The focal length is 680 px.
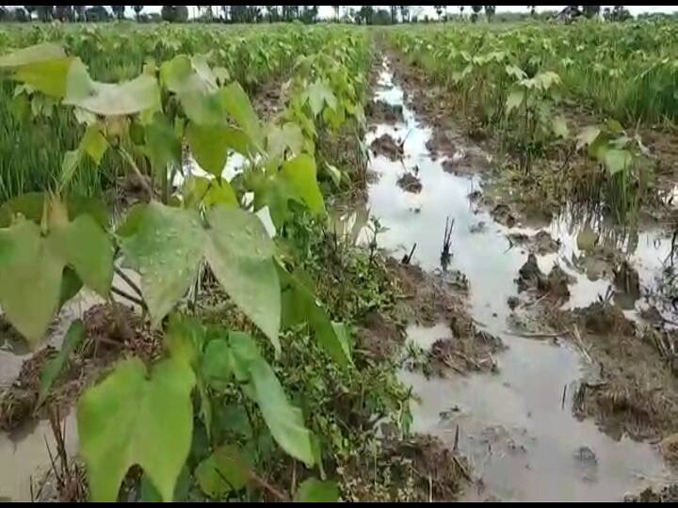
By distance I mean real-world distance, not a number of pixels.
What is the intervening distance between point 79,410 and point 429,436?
44.2 inches

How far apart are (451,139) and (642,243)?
270 cm

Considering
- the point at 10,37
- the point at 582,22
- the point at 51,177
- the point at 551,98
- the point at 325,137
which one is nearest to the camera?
the point at 51,177

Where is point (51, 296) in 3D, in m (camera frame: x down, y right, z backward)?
(0.05, -0.36, -0.85)

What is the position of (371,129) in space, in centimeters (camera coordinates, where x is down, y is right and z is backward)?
(-111, 29, -605)

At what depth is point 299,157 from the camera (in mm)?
1481

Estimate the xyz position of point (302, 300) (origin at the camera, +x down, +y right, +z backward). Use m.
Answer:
(0.08, -0.06, -1.17)

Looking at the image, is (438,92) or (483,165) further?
(438,92)

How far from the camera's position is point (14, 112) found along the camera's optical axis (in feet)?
11.9

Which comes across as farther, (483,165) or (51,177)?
(483,165)

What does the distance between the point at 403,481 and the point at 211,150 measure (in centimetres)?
90

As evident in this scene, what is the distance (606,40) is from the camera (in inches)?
433

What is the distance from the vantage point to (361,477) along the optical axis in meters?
1.58

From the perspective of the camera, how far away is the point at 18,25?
21.0m

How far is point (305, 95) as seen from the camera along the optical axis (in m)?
3.05

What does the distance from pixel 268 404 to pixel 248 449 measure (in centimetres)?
39

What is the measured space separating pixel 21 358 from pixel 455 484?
1.34 m

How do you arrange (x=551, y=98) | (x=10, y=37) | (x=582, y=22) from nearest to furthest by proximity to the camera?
(x=551, y=98), (x=10, y=37), (x=582, y=22)

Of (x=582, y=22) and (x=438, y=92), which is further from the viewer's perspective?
(x=582, y=22)

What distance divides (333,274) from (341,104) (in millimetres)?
1666

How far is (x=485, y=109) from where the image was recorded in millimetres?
6223

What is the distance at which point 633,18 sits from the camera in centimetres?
2973

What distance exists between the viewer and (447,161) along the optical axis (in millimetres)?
4910
